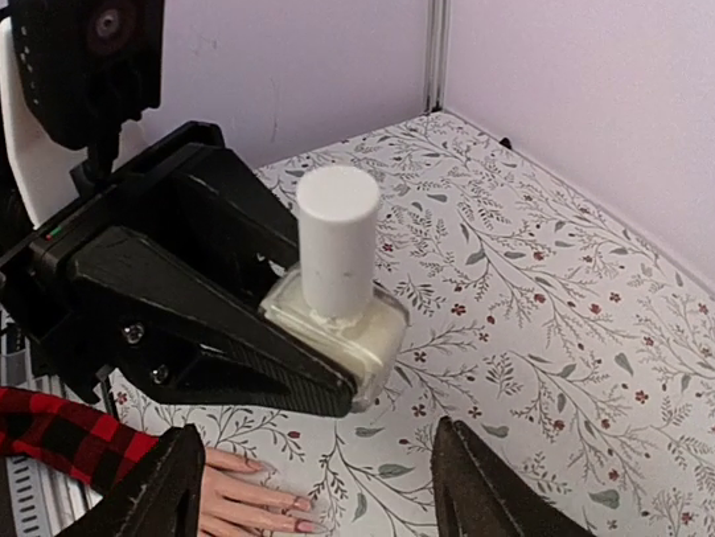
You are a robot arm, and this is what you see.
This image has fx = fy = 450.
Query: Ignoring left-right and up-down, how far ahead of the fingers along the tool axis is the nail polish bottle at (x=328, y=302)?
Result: 16 mm
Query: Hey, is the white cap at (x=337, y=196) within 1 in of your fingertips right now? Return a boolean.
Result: false
